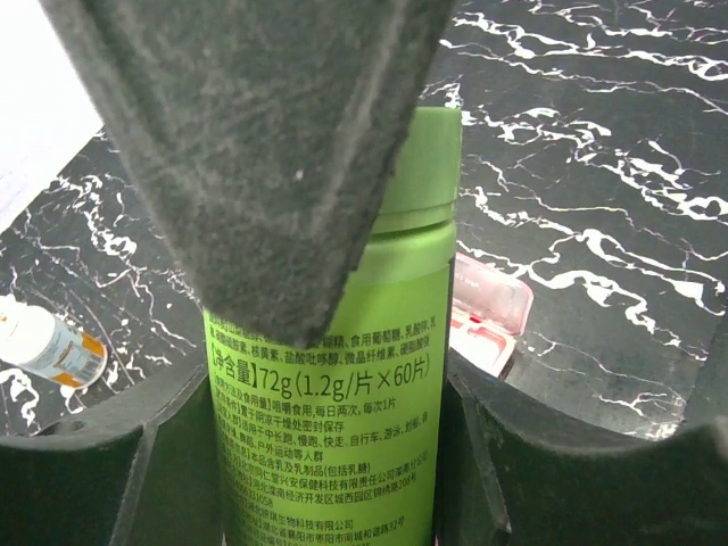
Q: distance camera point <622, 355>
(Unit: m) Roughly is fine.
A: Maybe 0.36 m.
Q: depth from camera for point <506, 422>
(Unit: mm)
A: Looks like 78 mm.
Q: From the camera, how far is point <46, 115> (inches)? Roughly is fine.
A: 23 in, roughly.
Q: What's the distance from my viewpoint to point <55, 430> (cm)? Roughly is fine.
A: Maybe 7 cm.
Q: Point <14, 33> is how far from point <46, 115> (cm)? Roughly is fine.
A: Just about 9 cm.
